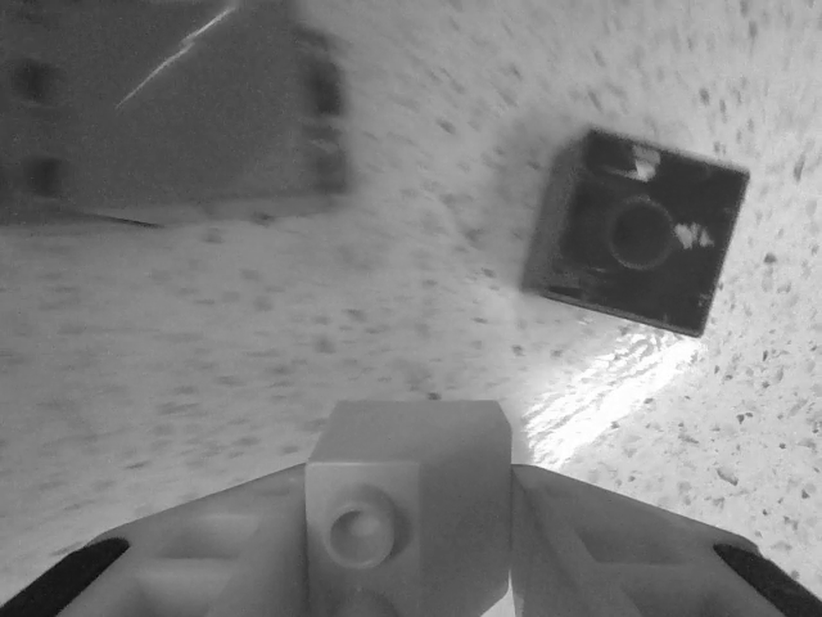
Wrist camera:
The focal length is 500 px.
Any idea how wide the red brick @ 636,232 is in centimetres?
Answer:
3.5
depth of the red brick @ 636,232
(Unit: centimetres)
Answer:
9.1
